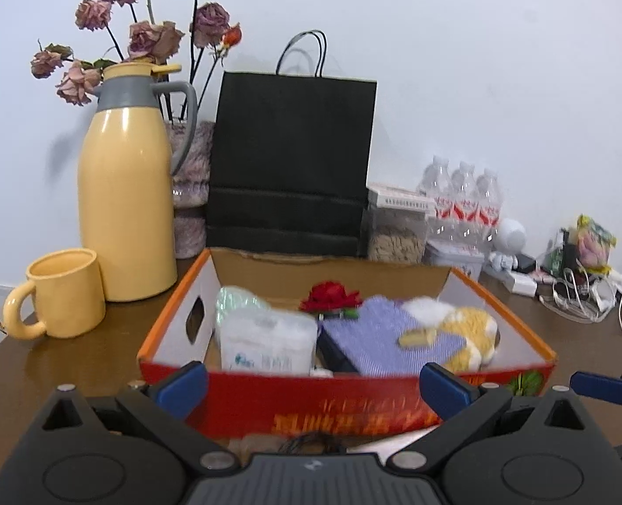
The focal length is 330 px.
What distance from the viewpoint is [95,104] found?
54.2 centimetres

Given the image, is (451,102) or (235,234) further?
(451,102)

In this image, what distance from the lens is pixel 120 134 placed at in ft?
1.081

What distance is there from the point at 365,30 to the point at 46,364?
0.732 m

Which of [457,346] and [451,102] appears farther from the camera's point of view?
[451,102]

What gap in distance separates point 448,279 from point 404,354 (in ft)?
0.608

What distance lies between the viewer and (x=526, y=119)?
58.9 centimetres

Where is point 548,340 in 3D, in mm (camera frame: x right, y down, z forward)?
(358, 122, 382)

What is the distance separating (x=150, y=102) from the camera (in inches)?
13.88

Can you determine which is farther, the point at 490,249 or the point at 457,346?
the point at 490,249

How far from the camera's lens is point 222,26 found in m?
0.368

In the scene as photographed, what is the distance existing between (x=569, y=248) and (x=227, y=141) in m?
0.810

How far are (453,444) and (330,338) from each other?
246mm

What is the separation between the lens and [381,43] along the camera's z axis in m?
0.542

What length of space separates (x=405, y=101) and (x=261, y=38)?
0.308m

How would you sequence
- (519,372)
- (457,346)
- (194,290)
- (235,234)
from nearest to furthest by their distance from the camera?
(519,372), (457,346), (194,290), (235,234)

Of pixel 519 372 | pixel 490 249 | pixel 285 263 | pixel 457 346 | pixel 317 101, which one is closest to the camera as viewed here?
pixel 519 372

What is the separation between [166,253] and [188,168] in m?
0.155

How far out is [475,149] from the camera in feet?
2.012

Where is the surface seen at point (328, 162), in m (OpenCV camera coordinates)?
(0.027, -0.143, 0.506)

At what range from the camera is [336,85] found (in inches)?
18.59

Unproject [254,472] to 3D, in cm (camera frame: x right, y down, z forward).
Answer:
(-1.1, 4.2, 5.2)

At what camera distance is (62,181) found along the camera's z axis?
582 mm
